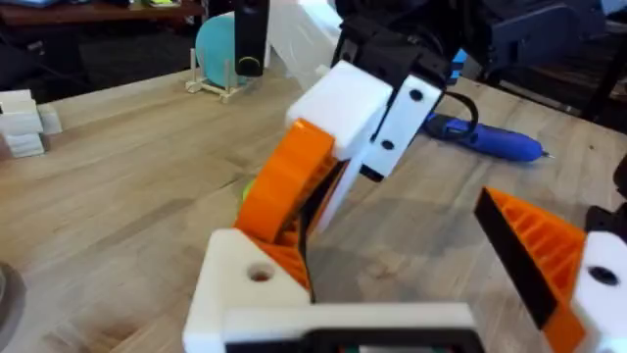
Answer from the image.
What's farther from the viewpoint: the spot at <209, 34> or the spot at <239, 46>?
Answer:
It's the spot at <209, 34>.
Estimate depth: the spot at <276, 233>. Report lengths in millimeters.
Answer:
That's 134 mm.
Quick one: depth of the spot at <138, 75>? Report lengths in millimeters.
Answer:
I'd estimate 2613 mm.
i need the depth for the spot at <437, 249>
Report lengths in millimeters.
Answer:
Around 403 mm.
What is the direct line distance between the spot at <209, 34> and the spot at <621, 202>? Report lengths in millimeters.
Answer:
Close to 709 mm.
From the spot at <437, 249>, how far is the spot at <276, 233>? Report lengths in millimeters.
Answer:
Estimated: 316 mm.
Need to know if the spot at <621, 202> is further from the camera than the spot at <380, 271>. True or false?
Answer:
true
